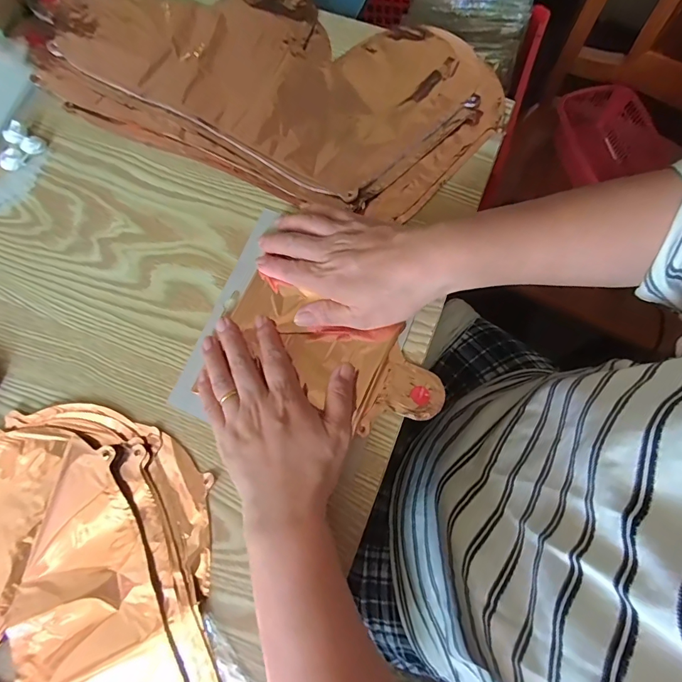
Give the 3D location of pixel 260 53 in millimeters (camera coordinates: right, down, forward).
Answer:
(-81, -289, 411)

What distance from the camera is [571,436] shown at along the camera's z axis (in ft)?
0.955

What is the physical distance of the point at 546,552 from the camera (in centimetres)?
24.8

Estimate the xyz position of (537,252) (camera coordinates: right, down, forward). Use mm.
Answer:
(139, -63, 288)

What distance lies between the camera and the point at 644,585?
185 millimetres

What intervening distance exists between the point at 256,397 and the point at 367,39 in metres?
0.379

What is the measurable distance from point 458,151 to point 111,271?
33.9 centimetres

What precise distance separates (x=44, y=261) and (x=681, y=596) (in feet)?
1.624

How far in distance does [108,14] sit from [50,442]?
433 millimetres

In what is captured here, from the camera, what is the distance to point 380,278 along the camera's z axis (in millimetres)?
295

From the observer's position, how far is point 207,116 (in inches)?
15.87

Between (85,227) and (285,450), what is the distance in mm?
288

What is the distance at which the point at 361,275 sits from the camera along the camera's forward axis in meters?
0.302

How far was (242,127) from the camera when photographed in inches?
15.71

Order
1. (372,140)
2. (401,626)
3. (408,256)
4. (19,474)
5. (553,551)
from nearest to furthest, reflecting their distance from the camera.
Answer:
1. (553,551)
2. (408,256)
3. (19,474)
4. (372,140)
5. (401,626)

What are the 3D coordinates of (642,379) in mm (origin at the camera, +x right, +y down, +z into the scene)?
(192, 24, 260)

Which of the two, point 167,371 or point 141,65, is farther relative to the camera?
point 141,65

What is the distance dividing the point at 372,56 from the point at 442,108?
96 millimetres

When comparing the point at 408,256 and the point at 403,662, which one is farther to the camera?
the point at 403,662

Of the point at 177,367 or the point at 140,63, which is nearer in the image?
the point at 177,367

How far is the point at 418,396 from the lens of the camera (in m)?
0.335

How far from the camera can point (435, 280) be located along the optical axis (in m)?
0.292

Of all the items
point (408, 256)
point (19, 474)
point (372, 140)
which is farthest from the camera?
point (372, 140)
